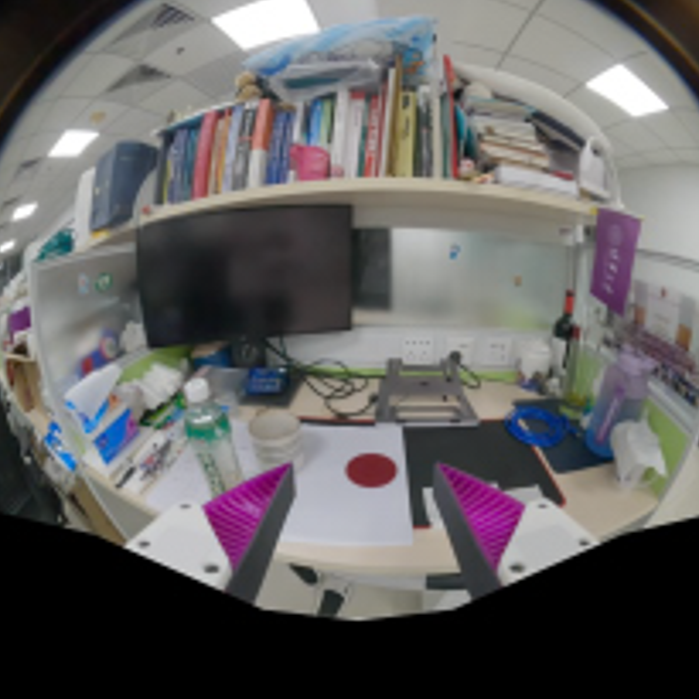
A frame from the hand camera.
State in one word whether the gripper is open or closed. Open
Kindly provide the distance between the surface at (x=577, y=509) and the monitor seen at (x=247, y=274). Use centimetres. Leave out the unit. 83.2
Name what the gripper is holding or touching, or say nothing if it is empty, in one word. Nothing
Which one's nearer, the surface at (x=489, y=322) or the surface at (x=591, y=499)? surface at (x=591, y=499)
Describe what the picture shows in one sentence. A gripper with magenta-lined fingers faces a cluttered office desk with a dark monitor, a bottle, a cup, a white sheet with a red circle, cables and a laptop stand, beneath a shelf full of books.
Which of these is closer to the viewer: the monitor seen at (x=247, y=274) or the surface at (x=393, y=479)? surface at (x=393, y=479)
